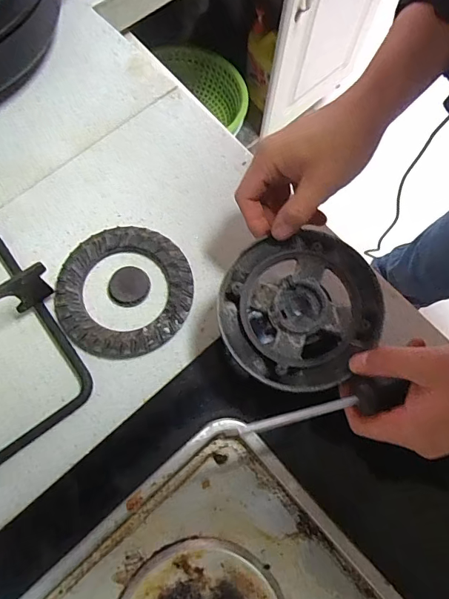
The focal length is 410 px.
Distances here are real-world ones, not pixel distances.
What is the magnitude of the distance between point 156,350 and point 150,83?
30.8 centimetres

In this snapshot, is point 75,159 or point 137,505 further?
point 75,159

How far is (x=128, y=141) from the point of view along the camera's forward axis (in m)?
0.444

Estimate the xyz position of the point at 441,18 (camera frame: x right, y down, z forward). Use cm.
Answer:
(14.4, -18.7, 27.5)

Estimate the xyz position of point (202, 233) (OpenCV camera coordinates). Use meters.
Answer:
(-0.022, -0.066, 0.415)

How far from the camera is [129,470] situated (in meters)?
0.335

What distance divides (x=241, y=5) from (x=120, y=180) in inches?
37.82

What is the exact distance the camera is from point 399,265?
70.1 centimetres

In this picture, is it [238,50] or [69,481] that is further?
[238,50]

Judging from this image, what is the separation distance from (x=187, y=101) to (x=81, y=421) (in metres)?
0.352

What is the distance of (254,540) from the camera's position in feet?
1.081

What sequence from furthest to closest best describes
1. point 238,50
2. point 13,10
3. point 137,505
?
point 238,50 > point 13,10 > point 137,505

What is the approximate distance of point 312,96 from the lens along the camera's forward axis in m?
1.228

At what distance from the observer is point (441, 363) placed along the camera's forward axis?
0.263 meters

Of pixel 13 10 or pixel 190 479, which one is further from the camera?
pixel 13 10

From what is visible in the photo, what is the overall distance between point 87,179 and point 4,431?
25.0 cm

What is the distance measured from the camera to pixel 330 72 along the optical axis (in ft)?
3.885

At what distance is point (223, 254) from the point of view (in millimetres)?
408

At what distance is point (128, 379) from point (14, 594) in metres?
0.173

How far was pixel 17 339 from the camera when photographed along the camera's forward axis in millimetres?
372

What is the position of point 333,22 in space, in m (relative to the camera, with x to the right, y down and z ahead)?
(0.269, -0.680, 1.016)

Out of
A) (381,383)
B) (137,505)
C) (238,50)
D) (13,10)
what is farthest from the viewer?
(238,50)

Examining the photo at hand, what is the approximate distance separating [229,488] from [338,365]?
136 mm
